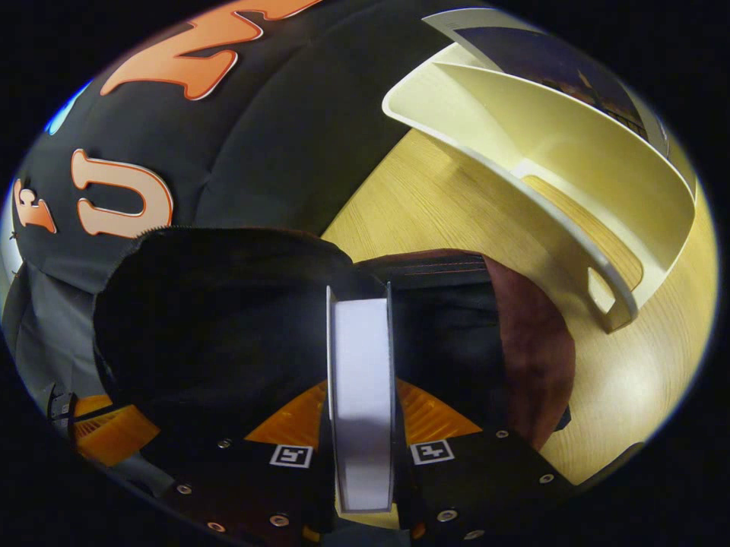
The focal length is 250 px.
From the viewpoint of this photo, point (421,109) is 0.162m away.
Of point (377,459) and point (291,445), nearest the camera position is point (291,445).
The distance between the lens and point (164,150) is 0.265m.
